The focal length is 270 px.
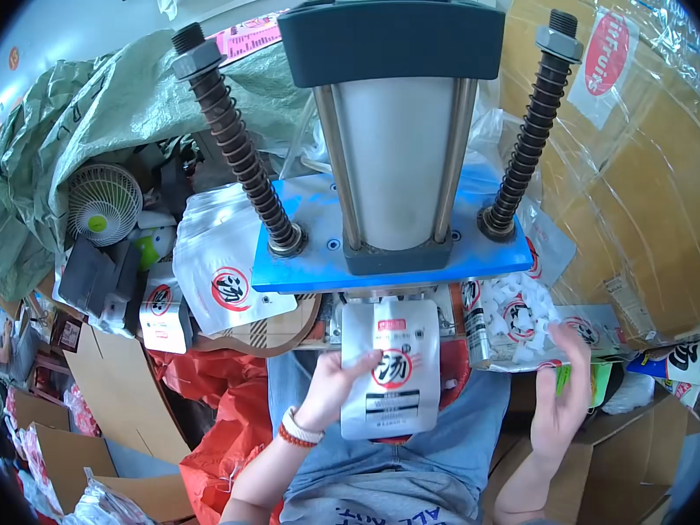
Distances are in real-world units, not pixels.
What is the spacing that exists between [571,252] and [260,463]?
484 millimetres

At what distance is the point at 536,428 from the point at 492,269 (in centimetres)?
15.6

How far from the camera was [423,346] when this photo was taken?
32.2 cm

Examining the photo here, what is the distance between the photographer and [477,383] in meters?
0.483

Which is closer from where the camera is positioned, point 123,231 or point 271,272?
point 271,272

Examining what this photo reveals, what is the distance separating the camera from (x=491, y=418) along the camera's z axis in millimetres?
416

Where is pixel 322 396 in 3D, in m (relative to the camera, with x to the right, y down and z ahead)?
(-0.034, 0.159, 0.289)

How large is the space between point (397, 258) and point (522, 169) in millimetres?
108

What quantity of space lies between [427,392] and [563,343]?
0.640 feet

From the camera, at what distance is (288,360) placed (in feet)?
1.616

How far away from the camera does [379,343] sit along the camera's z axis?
1.087 feet

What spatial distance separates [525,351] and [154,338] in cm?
67.7

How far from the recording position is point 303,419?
282mm

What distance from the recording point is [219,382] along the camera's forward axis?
927 mm

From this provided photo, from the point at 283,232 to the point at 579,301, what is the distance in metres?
0.357

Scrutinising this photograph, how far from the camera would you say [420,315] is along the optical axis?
0.333 meters

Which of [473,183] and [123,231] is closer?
[473,183]

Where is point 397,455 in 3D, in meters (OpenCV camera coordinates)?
(0.091, 0.382, 0.424)

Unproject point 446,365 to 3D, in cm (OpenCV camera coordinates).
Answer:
(25.2, 27.2, 63.5)

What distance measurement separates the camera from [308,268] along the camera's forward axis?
0.208m
